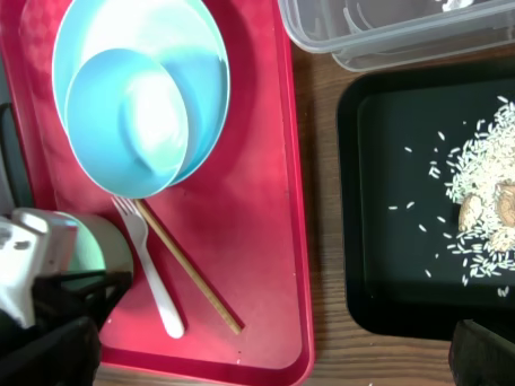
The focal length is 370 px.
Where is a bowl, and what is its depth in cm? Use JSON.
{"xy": [125, 114], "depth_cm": 34.1}
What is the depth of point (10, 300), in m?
0.24
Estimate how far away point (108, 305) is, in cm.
32.1
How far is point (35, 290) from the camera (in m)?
0.24
